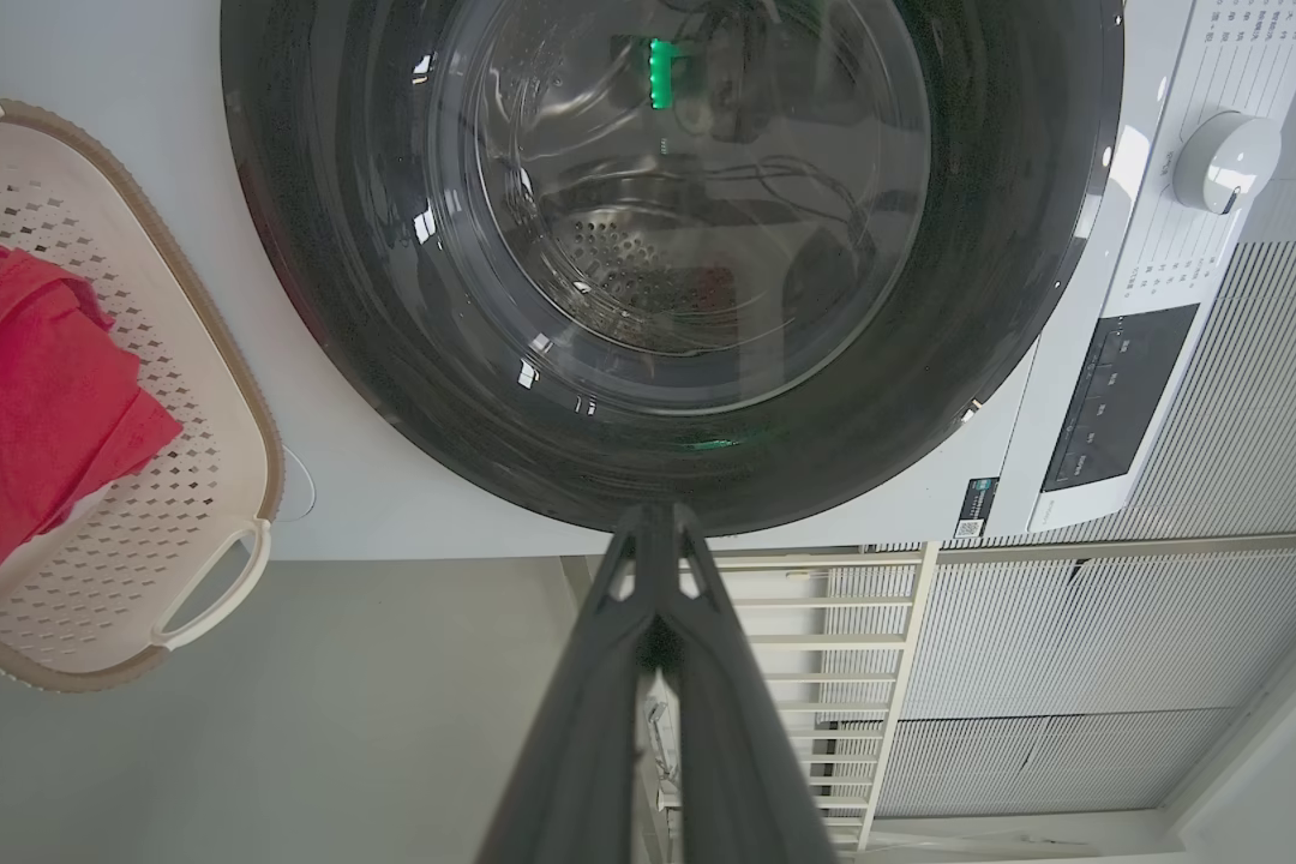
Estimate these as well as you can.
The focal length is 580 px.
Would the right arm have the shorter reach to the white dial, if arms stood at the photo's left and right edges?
yes
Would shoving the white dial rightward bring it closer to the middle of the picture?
no
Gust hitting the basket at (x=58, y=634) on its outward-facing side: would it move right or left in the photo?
right
